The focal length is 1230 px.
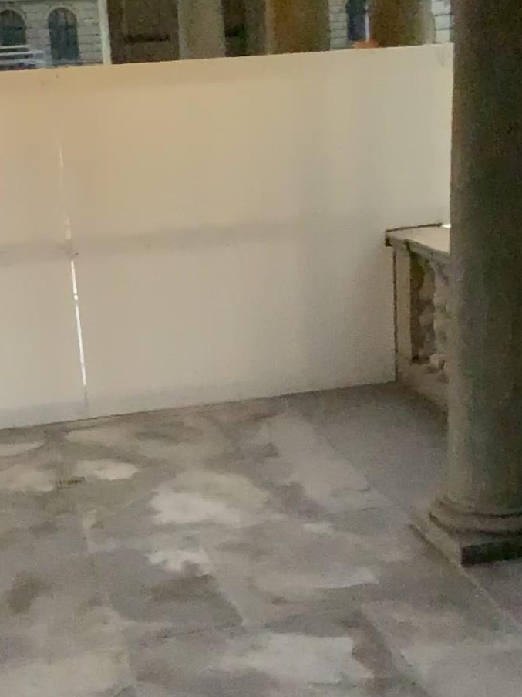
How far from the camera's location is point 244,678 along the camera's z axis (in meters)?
4.38

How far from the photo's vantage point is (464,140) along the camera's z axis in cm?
502

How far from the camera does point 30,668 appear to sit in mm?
4529

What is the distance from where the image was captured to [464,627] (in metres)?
4.66

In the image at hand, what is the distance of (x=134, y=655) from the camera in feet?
15.1

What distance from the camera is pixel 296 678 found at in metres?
4.36
